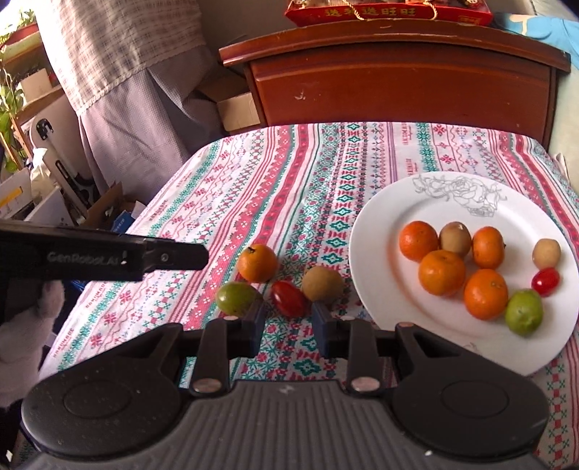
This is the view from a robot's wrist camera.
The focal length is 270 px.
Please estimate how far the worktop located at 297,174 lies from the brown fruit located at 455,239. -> 206 millimetres
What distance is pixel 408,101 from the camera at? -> 298 millimetres
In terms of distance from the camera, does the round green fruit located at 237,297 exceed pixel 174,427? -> yes
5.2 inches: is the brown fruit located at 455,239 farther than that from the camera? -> yes
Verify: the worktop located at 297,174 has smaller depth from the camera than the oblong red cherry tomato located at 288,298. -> no
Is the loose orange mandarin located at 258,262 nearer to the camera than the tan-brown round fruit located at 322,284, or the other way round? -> the tan-brown round fruit
